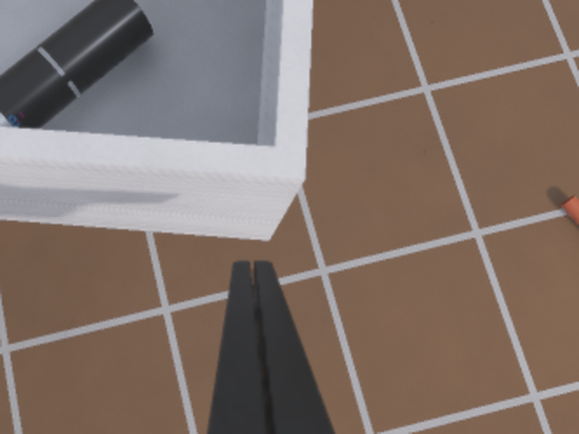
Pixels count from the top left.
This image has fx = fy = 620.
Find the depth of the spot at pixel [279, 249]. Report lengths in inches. 8.0 inches
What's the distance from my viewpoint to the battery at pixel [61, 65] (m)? 0.182 metres
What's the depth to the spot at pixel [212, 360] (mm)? 195 millimetres
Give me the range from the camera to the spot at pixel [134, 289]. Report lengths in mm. 196 millimetres
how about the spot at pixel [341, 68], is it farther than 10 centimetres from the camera yes
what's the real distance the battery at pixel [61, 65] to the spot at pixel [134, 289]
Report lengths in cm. 7.5 centimetres
